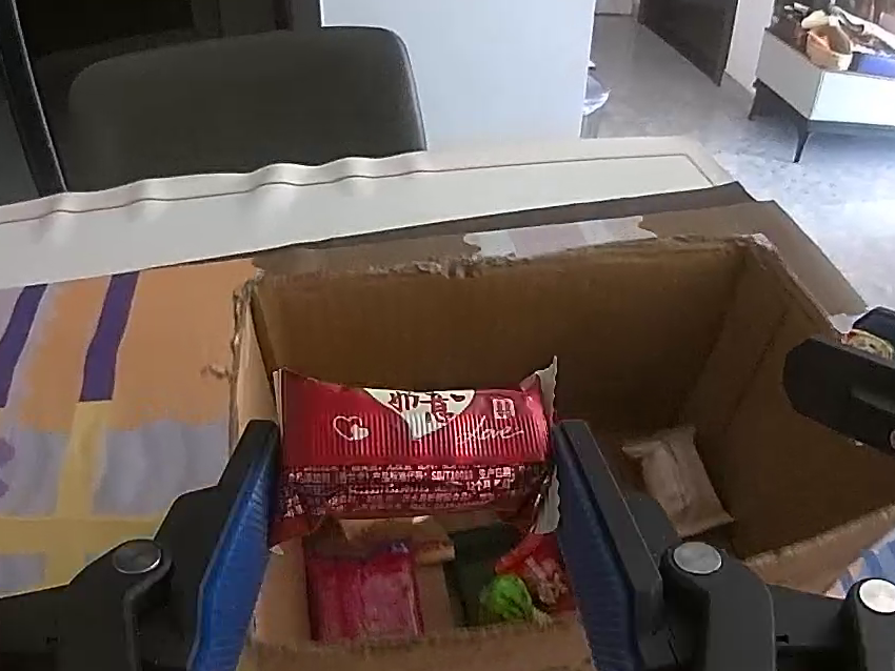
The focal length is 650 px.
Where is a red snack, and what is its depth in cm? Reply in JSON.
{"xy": [360, 450], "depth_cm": 10.3}
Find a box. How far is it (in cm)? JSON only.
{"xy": [659, 332], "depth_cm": 29.5}
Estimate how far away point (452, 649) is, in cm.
14.8
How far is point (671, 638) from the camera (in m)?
0.065
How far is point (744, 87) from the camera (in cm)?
237.8
